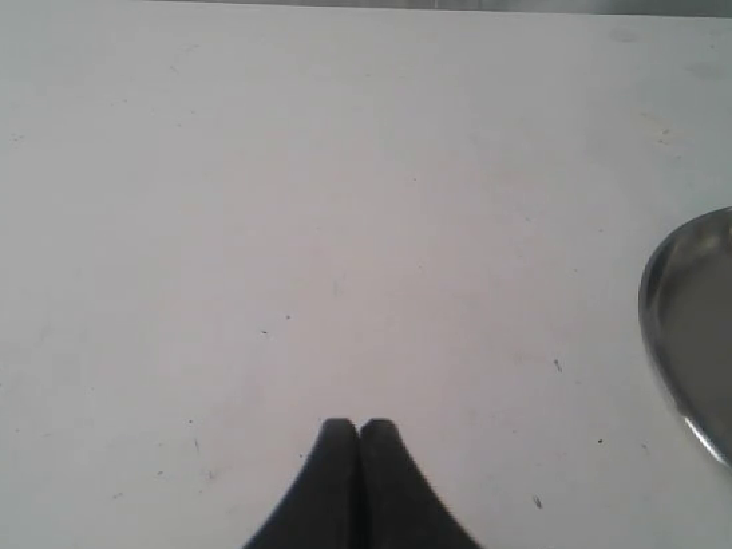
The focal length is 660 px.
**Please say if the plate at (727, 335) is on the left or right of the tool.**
Right, that's it.

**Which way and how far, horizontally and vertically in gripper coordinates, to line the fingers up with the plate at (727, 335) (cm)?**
The gripper should go 18.2cm to the right and 6.2cm down.

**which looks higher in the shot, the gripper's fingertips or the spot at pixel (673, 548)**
In the shot, the gripper's fingertips appear higher than the spot at pixel (673, 548).

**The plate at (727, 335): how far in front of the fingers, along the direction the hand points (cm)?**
19.6cm from the fingertips.

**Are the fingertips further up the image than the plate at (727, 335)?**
No.

